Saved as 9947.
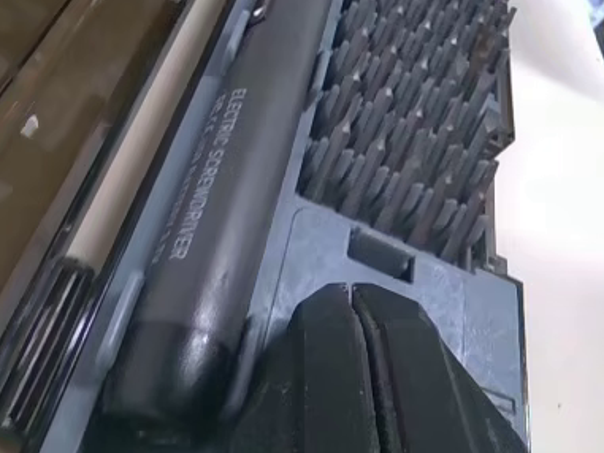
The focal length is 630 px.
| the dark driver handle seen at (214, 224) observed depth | 0.097 m |
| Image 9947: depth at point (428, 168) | 0.133 m |
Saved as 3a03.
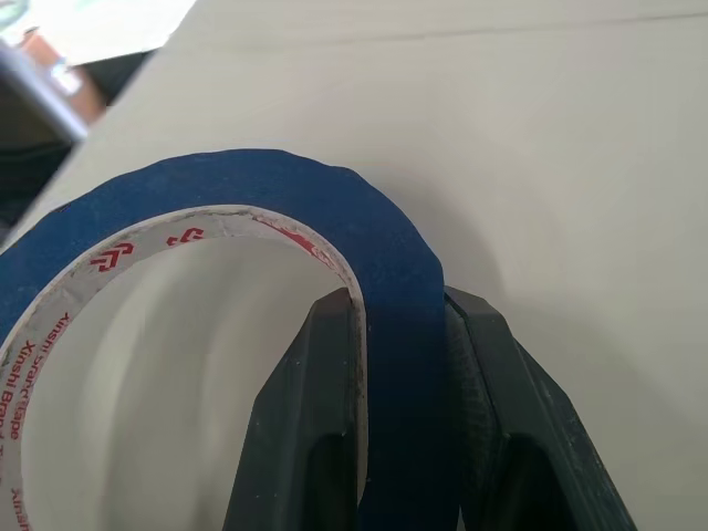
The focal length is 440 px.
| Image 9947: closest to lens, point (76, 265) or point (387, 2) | Point (76, 265) |
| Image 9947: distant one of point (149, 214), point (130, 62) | Point (130, 62) |
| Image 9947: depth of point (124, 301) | 0.089 m |
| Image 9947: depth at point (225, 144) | 0.109 m |
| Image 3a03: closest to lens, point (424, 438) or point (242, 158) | Point (424, 438) |
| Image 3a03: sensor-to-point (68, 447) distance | 0.115 m |
